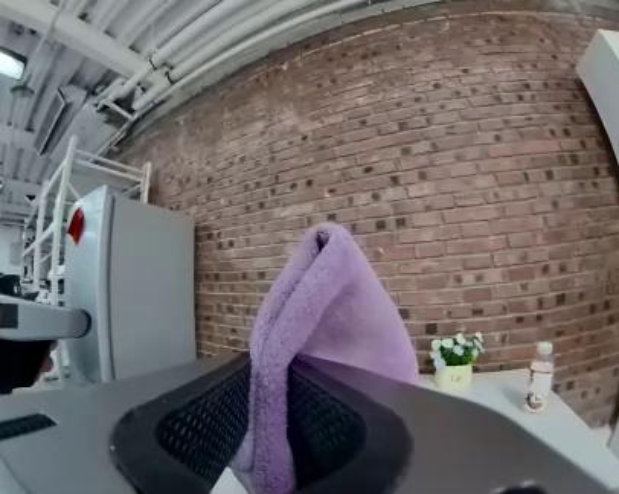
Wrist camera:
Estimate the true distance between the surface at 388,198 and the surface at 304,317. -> 92.1 cm
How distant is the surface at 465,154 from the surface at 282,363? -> 107.3 cm
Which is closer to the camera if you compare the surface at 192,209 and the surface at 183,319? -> the surface at 183,319
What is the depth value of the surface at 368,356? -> 12.9 cm
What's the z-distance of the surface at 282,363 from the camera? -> 9.2 cm
